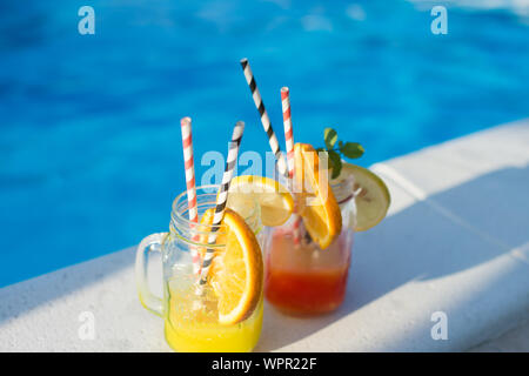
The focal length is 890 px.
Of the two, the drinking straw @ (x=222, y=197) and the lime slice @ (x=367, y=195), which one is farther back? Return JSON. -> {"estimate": "lime slice"}
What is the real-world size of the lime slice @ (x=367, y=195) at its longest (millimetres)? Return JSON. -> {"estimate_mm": 55}
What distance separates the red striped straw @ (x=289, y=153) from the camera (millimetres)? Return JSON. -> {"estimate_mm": 726}
